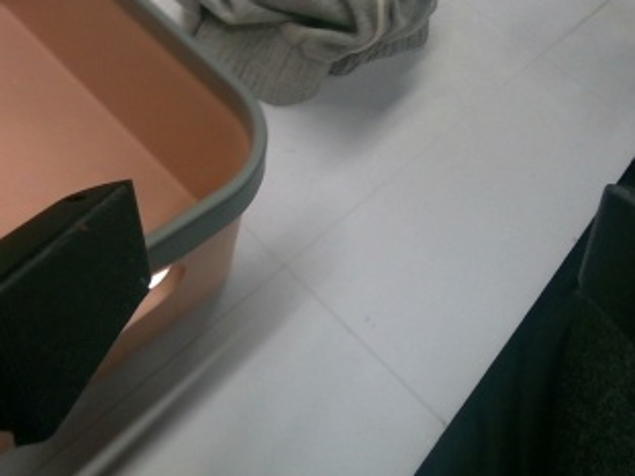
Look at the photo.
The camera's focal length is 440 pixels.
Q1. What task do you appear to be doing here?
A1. Probably putting clothing into a basket

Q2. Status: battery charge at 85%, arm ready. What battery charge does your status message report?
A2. 85%

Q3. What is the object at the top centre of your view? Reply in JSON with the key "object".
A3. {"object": "crumpled grey garment"}

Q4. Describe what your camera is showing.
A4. Between two dark gripper fingers, an orange-pink plastic bin with a grey rim sits on a pale tiled floor near a crumpled piece of grey fabric.

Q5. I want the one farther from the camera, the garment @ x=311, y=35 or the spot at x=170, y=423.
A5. the garment @ x=311, y=35

